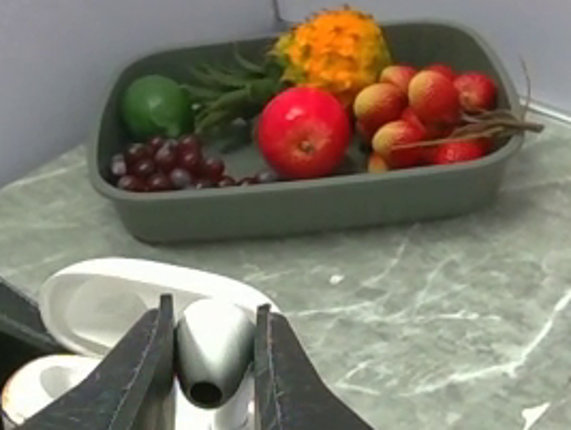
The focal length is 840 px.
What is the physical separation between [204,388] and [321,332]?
452 mm

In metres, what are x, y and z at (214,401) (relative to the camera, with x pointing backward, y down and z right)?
(-0.145, 0.032, -0.012)

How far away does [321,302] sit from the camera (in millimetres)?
616

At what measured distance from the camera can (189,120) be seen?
763 millimetres

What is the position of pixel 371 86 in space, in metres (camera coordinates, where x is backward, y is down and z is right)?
(-0.713, -0.108, 0.071)

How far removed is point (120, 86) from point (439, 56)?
0.30 m

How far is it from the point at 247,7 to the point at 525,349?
56.0cm

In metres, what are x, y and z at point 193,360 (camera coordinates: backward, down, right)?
(-0.143, 0.025, -0.016)

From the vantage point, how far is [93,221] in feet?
2.36

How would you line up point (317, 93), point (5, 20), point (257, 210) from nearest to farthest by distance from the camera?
1. point (257, 210)
2. point (317, 93)
3. point (5, 20)

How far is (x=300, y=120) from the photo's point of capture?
2.252 feet

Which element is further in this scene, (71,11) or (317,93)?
(71,11)

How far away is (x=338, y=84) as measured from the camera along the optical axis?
0.74m

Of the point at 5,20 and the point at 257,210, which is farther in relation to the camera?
the point at 5,20

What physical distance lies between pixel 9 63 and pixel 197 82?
0.582 ft

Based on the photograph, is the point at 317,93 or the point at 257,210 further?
the point at 317,93

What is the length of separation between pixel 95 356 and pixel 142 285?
0.02 m

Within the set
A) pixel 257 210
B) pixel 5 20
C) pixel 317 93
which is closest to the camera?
pixel 257 210

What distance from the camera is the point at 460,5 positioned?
828mm

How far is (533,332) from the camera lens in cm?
57.5

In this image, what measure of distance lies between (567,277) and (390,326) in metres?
0.14

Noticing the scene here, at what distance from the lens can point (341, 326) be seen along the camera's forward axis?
59.6cm

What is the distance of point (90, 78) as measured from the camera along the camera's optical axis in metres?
0.85
